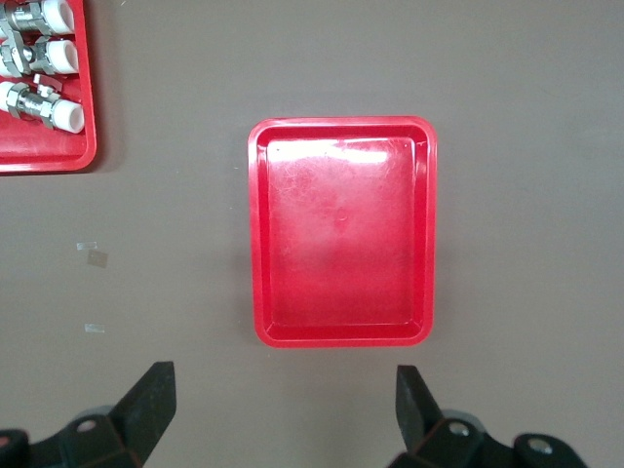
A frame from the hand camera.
distance camera to the spot at (420,291)	0.567m.
estimated depth of the spot at (452,140)	0.549m.
distance from camera to the spot at (340,346)	0.563m.
camera range to the spot at (524,188)	0.558m.
depth to the spot at (309,411)	0.606m.
